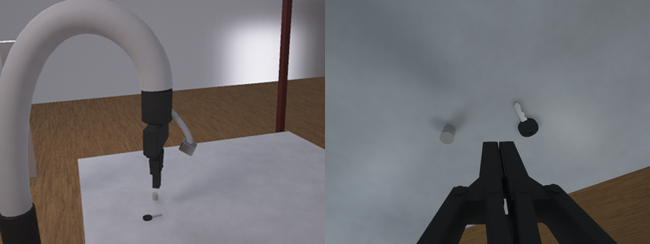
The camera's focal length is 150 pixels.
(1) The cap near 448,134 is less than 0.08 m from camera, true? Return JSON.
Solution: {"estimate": false}
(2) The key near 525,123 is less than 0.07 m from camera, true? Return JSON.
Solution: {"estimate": false}
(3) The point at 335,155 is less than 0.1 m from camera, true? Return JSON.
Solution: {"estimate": false}
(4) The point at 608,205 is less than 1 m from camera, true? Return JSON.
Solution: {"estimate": false}
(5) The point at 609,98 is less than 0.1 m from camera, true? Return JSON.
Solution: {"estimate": false}
